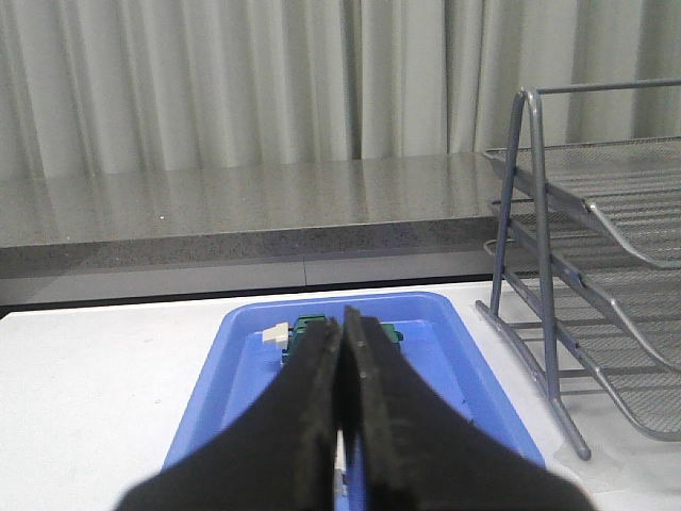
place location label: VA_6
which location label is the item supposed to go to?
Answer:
VA_6
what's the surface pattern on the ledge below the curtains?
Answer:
fine speckles
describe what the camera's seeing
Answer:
A blurry dark gripper points at a blue tray holding a few small green and pale items on a white surface, with a metal wire rack to the right and grey curtains behind.
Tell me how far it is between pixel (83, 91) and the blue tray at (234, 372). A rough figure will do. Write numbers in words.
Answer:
one hundred two centimetres
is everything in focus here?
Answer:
No, the dark gripper up close is blurred while the rest of the scene looks fairly sharp.
